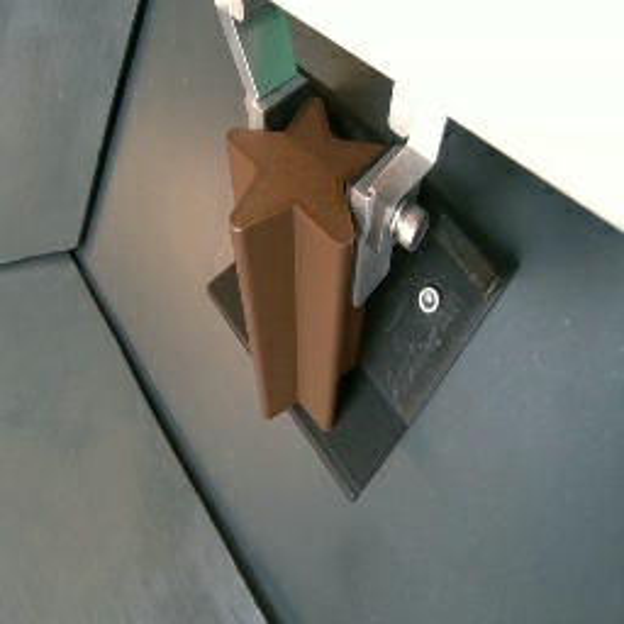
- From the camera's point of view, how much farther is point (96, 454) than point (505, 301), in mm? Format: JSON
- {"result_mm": 122}
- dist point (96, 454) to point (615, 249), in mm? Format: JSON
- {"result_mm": 336}
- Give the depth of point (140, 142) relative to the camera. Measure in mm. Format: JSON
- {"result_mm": 300}
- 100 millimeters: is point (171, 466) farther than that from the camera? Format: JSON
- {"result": true}
